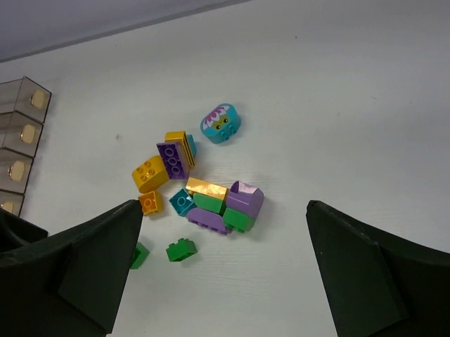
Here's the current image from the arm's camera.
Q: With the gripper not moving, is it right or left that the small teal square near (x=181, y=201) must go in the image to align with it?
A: right
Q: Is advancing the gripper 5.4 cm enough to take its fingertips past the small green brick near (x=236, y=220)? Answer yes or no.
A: no
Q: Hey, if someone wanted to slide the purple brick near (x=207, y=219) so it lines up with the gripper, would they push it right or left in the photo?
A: right
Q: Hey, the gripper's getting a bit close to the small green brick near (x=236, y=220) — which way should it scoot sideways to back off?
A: left
